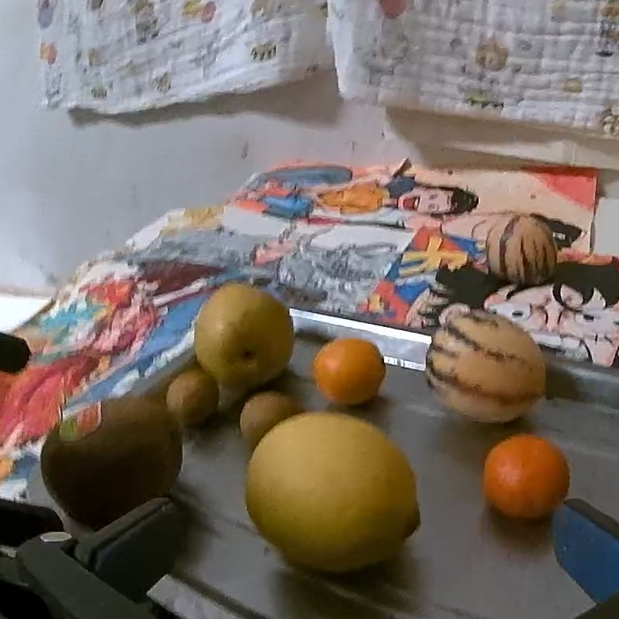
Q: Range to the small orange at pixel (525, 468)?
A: approximately 21cm
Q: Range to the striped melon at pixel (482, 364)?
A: approximately 24cm
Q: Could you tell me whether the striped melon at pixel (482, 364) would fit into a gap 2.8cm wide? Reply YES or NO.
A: NO
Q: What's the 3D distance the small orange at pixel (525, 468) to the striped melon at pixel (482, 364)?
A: approximately 5cm
